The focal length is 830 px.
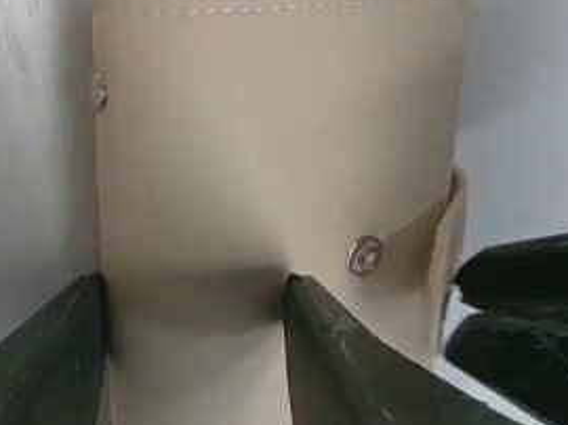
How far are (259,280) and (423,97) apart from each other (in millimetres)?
48

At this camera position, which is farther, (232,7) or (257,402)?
(257,402)

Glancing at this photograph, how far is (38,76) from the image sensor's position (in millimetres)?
131

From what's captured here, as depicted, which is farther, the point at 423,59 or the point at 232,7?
the point at 423,59

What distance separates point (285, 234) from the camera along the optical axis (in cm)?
15.0

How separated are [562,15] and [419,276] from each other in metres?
0.085

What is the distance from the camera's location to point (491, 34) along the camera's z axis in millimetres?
198

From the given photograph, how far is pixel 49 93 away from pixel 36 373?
5.4 cm

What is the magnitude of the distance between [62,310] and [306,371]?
0.037m

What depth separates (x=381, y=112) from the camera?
15.6 centimetres

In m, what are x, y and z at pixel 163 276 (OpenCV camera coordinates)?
(-0.021, 0.011, 0.142)

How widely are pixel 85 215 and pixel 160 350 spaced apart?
28 mm

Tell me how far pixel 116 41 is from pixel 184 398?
6.6cm

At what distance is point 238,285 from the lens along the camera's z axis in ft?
0.488

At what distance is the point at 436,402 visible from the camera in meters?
0.091

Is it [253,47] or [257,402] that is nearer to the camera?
[253,47]

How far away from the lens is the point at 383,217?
163 mm

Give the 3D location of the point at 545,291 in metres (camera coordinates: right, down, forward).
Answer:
(0.050, 0.015, 0.164)

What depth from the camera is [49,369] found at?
9.8cm

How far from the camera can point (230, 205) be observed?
14.3 centimetres

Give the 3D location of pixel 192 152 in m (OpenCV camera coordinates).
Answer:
(-0.015, -0.010, 0.137)
